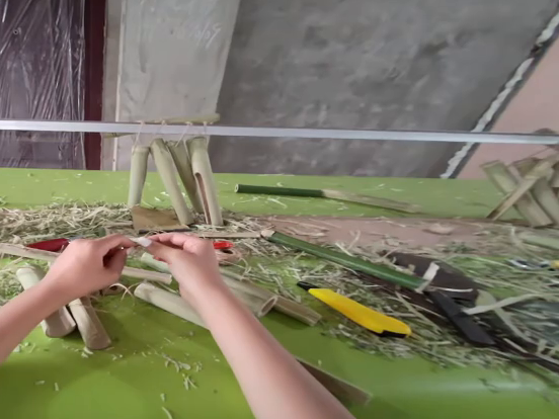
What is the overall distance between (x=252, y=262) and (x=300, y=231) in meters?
0.261

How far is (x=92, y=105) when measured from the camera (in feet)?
5.757

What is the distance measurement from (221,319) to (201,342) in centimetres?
7.5

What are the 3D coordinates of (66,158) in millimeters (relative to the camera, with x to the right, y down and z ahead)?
(-1283, -497, 1847)

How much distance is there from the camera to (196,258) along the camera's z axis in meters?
0.330

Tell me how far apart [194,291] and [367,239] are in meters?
0.615

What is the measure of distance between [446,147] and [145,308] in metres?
3.685

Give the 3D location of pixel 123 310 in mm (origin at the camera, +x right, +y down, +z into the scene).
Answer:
(-173, 166, 359)

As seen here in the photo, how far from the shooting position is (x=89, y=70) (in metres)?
1.684

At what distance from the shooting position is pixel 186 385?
0.279 meters

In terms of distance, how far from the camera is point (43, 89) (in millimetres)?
1630

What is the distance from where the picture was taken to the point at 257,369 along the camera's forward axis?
0.289m

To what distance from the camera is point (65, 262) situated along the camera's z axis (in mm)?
267

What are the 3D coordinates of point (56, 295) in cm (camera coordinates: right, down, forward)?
(-19.1, 10.4, 24.5)

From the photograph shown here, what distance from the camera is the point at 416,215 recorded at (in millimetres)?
1196

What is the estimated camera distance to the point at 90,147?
177.1cm
